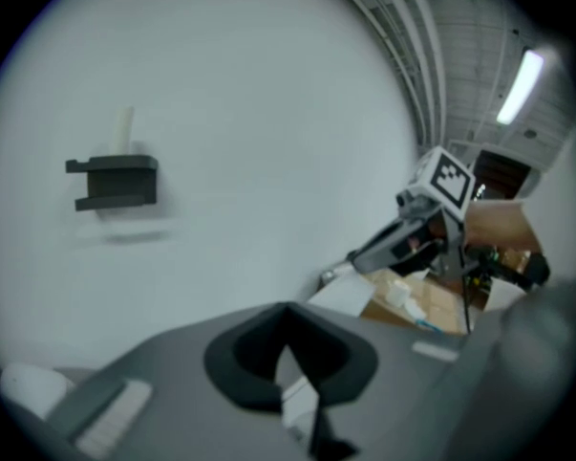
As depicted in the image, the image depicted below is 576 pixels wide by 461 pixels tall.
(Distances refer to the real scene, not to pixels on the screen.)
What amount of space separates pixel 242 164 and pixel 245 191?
0.241 ft

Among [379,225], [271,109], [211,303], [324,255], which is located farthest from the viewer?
[379,225]

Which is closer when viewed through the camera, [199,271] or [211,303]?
[199,271]

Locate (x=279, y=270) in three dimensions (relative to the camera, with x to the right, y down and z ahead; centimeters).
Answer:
(-3.5, 16.2, 57.2)

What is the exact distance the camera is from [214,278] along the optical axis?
1.311 feet

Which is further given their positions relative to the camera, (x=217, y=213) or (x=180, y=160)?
(x=217, y=213)

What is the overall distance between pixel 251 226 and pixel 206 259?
16.5 centimetres

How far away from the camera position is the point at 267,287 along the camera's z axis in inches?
22.02

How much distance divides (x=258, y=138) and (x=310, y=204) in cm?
31.5

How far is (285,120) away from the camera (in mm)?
385

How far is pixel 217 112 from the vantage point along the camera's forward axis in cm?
26.7

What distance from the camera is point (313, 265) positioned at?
2.377 feet

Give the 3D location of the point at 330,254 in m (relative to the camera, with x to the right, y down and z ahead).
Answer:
(0.249, 0.141, 0.809)

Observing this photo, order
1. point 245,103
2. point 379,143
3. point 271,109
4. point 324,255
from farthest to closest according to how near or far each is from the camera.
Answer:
1. point 379,143
2. point 324,255
3. point 271,109
4. point 245,103

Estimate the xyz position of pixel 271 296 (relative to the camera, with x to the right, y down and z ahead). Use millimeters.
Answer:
(-70, 285, 590)

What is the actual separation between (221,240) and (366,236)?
3.686ft

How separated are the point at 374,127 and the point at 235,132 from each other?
945mm

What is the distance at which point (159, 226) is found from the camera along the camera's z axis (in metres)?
0.269

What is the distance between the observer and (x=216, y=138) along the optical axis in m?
0.291

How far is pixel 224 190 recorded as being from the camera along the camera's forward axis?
0.348 meters

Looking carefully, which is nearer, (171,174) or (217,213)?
(171,174)

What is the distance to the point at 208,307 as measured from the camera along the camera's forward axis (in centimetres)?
41.0

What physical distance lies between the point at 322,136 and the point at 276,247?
0.466 metres
